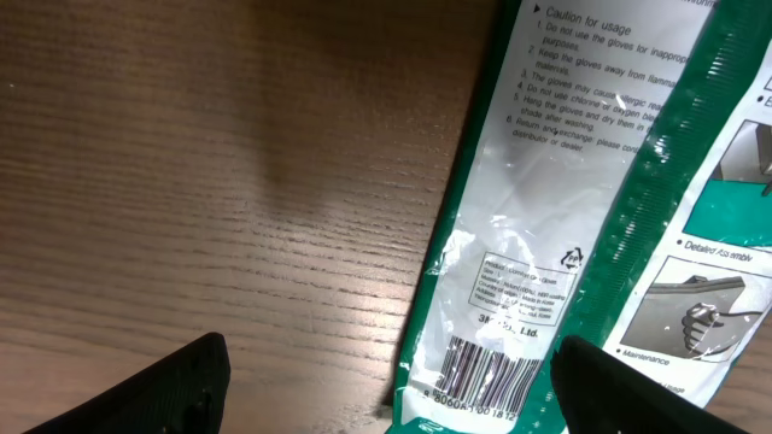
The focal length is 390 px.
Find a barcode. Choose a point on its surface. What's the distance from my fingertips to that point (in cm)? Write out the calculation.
Where the fingertips would meet: at (384, 356), depth ≈ 9.5 cm
Barcode: at (486, 380), depth ≈ 15.8 cm
Forward = object depth - fingertip depth = 15.8 - 9.5 = 6.3 cm
Right of the fingertips ≈ 4.1 cm
Down from the fingertips ≈ 3.2 cm
Straight-line distance = √(forward² + right² + down²) = √(6.3² + 4.1² + 3.2²) = 8.2 cm
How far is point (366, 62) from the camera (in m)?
0.126
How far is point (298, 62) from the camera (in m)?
0.126
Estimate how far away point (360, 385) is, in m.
0.171
